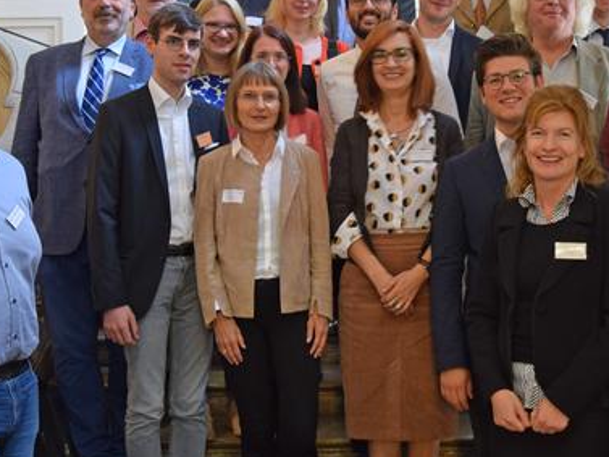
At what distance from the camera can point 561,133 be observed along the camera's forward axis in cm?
229

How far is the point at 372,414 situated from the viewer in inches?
108

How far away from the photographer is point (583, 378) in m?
2.22

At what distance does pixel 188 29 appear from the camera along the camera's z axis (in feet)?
9.38

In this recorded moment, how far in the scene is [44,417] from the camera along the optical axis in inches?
123

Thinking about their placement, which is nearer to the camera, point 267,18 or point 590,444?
point 590,444

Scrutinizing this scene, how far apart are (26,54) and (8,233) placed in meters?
3.02

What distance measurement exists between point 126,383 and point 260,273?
0.80 m

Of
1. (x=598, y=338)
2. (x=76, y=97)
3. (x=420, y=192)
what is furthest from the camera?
(x=76, y=97)

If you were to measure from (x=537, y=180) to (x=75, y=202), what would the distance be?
161cm

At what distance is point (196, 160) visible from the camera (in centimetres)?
296

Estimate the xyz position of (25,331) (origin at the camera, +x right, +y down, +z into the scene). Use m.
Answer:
(-0.71, 0.26, 2.39)

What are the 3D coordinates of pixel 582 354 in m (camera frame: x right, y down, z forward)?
(0.67, 0.31, 2.24)

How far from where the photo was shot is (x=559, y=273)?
7.39ft

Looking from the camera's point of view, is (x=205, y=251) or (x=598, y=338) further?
(x=205, y=251)

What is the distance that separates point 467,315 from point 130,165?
1124 millimetres

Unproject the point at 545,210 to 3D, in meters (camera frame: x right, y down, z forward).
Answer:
(0.61, -0.04, 2.32)

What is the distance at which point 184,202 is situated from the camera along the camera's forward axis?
2920mm

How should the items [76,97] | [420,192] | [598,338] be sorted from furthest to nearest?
[76,97], [420,192], [598,338]

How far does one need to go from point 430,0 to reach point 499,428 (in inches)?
67.5

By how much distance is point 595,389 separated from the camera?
2222 mm

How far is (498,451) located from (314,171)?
39.2 inches

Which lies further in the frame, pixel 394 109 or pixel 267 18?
pixel 267 18
